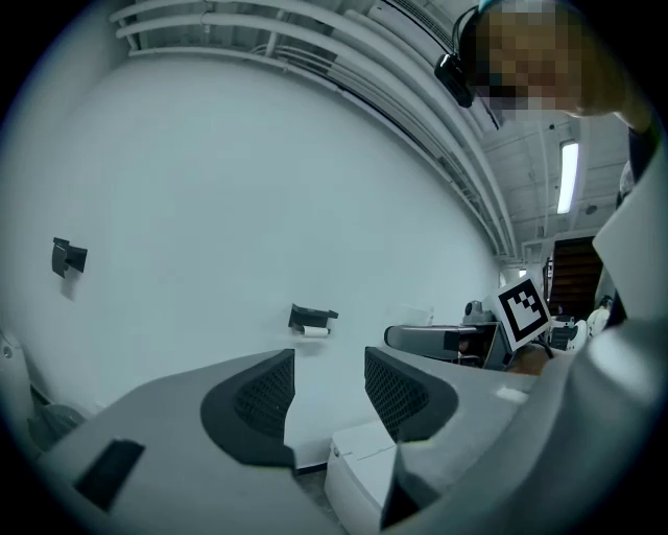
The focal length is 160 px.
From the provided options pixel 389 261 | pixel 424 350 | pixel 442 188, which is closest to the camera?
pixel 424 350

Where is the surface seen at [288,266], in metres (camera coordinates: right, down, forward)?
(-0.187, -0.001, 0.633)

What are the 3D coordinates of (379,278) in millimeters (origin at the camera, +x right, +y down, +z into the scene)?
(253, 64, 859)

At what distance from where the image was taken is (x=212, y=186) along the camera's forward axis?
50.1cm

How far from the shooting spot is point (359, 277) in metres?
0.796

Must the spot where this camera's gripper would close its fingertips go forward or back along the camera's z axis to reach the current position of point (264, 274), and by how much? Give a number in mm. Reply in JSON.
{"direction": "forward", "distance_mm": 476}

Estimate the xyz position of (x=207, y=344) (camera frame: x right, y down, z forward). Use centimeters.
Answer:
(-47.0, 28.7, 45.6)

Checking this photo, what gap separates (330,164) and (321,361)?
1000 millimetres

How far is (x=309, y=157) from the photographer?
0.714 m

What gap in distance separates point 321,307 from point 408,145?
163.0cm

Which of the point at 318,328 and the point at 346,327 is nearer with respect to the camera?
the point at 318,328

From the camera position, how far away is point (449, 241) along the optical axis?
134.0 cm

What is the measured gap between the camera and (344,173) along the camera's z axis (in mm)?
807

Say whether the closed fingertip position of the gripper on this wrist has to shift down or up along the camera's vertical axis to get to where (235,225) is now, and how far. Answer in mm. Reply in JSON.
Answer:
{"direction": "up", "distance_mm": 217}

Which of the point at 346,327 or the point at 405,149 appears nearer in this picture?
the point at 346,327

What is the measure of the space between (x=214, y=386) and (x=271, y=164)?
31.96 inches

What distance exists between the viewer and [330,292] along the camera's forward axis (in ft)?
2.342

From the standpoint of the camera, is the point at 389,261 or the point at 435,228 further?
the point at 435,228

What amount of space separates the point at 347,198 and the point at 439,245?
0.988m

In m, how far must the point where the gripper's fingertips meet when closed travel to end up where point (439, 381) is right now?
0.068

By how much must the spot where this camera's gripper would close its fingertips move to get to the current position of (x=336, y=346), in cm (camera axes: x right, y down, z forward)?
(0.4, 32.7, 59.7)

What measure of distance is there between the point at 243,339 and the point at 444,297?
58.61 inches

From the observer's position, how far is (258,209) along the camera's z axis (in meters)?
0.589

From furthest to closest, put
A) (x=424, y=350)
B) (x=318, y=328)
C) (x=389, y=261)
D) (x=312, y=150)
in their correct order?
(x=389, y=261) > (x=312, y=150) > (x=318, y=328) > (x=424, y=350)

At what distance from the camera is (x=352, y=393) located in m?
0.726

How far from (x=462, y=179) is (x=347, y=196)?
5.305 ft

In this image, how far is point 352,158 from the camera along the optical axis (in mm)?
845
